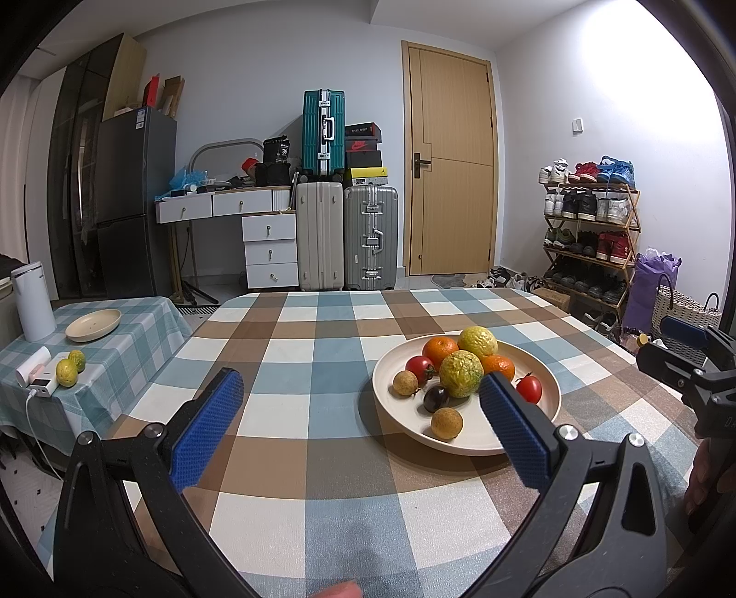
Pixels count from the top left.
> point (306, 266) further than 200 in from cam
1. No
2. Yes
1.
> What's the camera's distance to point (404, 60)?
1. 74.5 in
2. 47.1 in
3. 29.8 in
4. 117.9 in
1.
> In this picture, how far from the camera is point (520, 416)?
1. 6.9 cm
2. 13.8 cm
1.
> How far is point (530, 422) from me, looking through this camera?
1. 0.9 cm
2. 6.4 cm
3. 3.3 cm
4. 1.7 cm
2.
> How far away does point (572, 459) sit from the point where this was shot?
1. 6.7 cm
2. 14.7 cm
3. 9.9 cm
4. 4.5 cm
4.
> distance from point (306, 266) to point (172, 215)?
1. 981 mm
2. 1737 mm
1.
